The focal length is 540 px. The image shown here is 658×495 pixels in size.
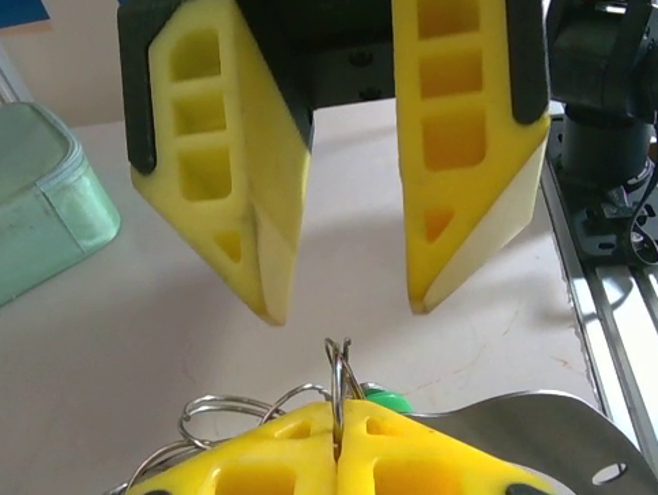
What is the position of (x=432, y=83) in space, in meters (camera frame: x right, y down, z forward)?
(0.019, -0.030, 0.096)

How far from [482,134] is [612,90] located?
0.969 feet

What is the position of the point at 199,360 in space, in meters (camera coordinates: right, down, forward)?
(-0.092, 0.080, 0.381)

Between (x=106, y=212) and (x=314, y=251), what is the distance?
0.21 meters

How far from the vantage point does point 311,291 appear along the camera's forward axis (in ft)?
1.34

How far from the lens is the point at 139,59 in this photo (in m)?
0.11

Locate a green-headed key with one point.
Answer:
[380,398]

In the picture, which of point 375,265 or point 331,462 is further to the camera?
point 375,265

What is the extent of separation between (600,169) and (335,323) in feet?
0.75

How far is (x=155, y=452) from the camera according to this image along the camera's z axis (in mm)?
332

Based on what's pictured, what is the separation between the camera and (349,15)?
132 mm

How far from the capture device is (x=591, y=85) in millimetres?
341

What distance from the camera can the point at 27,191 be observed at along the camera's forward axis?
0.45 m

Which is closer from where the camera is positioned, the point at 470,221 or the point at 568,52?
the point at 470,221

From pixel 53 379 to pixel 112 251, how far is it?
0.466 feet

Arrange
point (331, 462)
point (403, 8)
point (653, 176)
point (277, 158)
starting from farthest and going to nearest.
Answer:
point (653, 176)
point (277, 158)
point (403, 8)
point (331, 462)

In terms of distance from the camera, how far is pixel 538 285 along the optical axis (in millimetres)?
369

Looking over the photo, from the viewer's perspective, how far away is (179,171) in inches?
4.03
